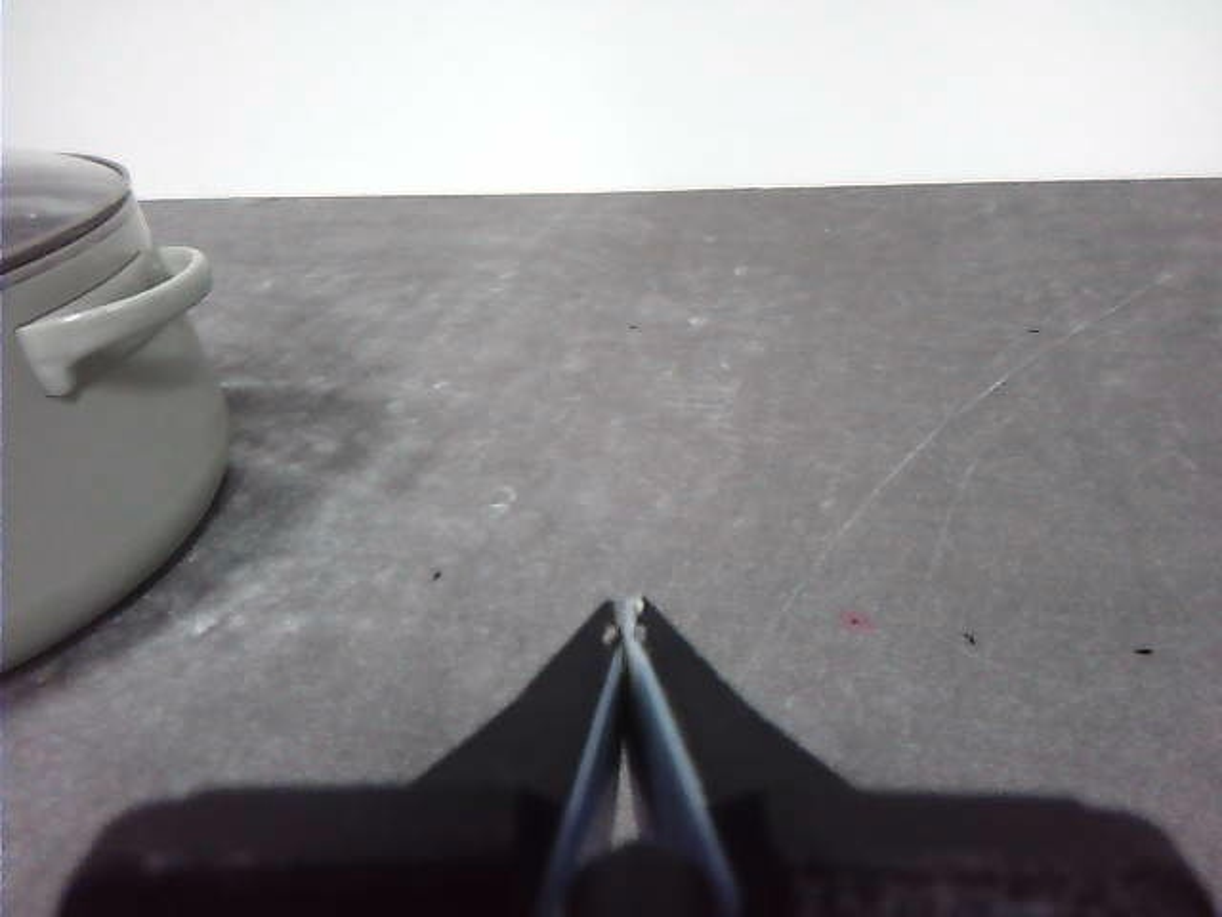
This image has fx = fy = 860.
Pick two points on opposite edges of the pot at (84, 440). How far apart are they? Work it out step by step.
Real size ≈ 17.2 cm
Edges: (114, 165), (114, 606)
Size in pixels = 606 − 165 = 441 px
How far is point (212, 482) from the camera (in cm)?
36.5
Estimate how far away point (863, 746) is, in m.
0.257
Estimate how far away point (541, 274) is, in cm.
61.2
